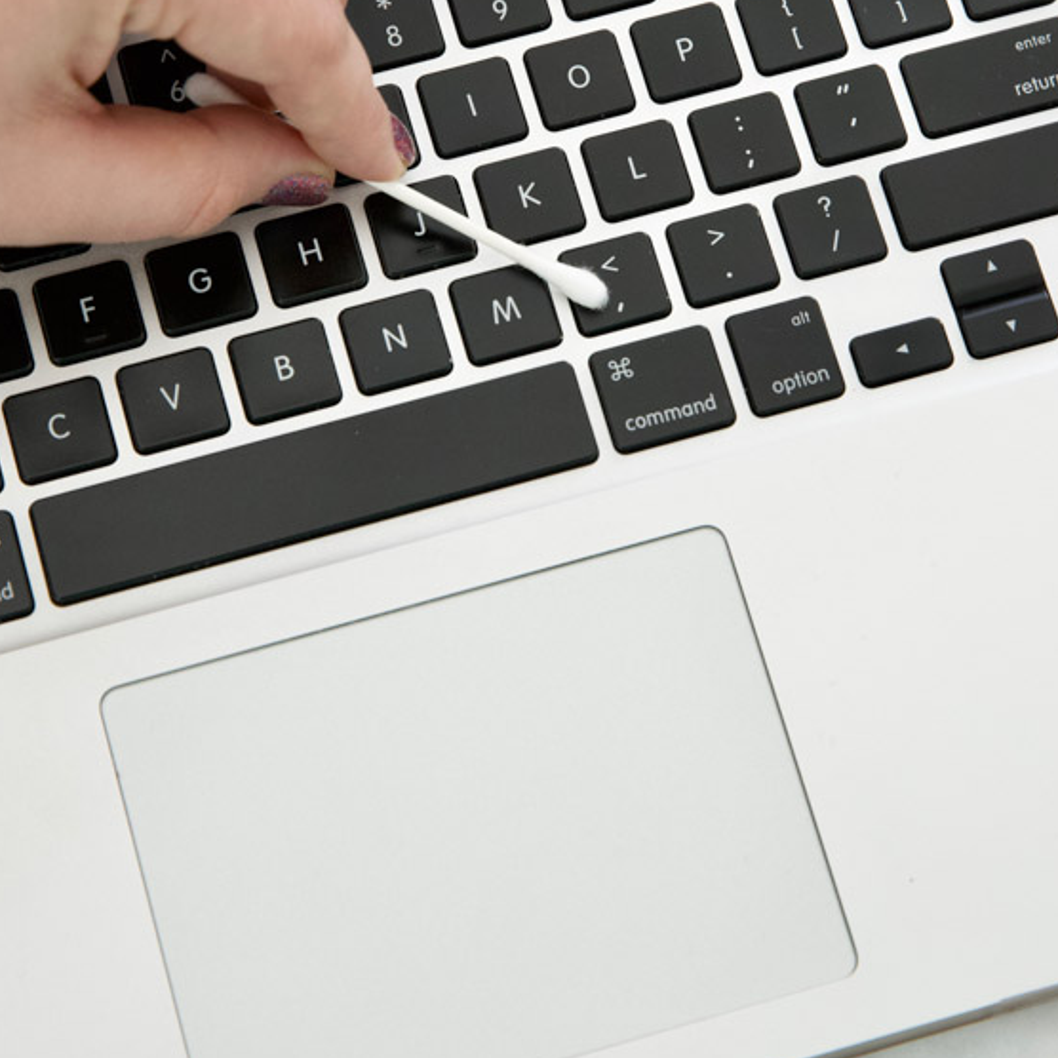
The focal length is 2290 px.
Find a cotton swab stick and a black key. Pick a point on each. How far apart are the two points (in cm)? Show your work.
Cotton swab stick: pixel (438, 212), depth ≈ 36.8 cm
Black key: pixel (311, 480), depth ≈ 36.9 cm
Difference in the image plane ≈ 4.8 cm
Depth difference = 36.9 - 36.8 = 0.1 cm
Total distance = √(difference in the image plane² + depth difference²) = √(4.8² + 0.1²) = 4.8 cm
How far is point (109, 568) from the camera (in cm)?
36.7
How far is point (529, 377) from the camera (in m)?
0.371
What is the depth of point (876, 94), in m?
0.379
